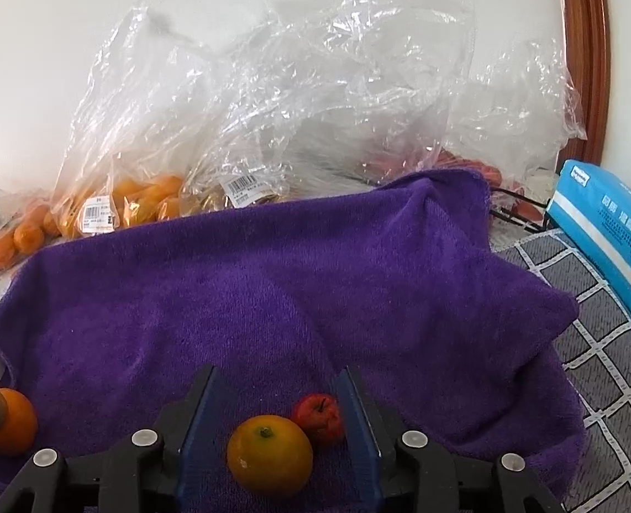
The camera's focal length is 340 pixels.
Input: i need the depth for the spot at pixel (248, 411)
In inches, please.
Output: 5.7 in
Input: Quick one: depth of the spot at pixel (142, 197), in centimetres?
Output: 28.4 cm
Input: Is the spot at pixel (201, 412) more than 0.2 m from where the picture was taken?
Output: no
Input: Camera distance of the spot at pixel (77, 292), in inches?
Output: 8.5 in
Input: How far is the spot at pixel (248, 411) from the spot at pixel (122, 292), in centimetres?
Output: 14.1 cm
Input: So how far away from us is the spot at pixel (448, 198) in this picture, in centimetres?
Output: 24.5 cm
